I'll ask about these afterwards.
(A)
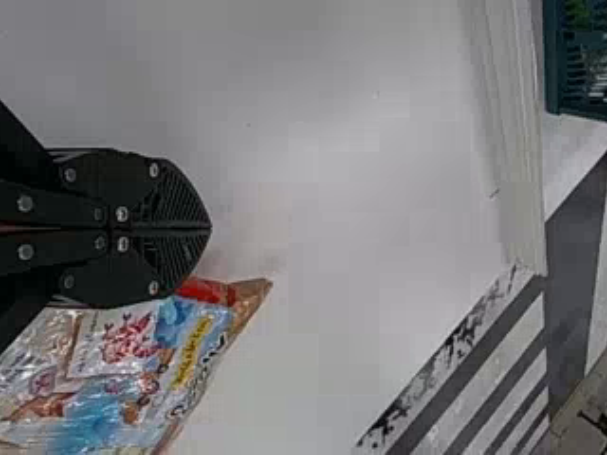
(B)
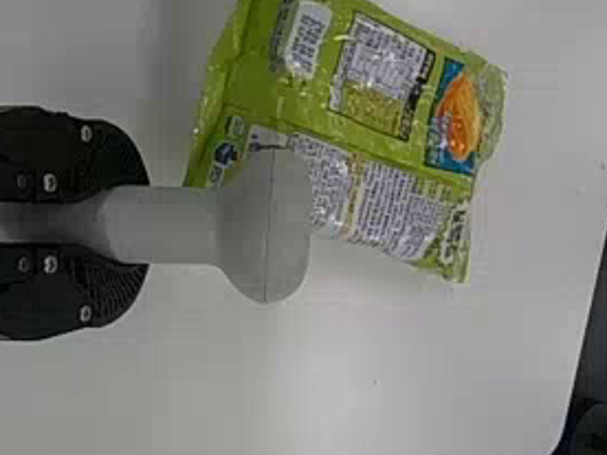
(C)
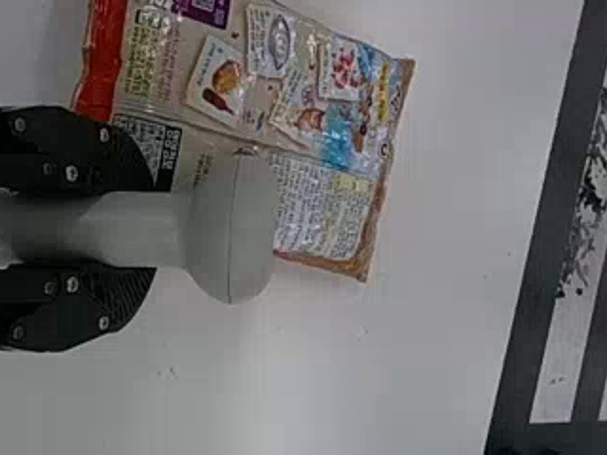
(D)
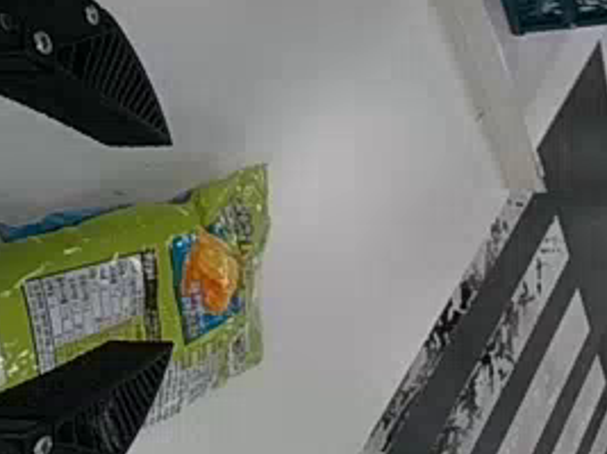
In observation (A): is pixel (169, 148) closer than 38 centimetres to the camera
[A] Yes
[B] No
[A] Yes
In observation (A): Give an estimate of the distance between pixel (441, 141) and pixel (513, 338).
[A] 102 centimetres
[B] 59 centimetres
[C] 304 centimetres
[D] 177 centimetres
[C] 304 centimetres
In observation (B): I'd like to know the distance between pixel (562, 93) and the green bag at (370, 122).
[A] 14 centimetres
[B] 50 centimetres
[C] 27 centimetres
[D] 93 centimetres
[C] 27 centimetres
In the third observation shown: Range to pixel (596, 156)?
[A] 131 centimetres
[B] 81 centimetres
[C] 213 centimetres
[C] 213 centimetres
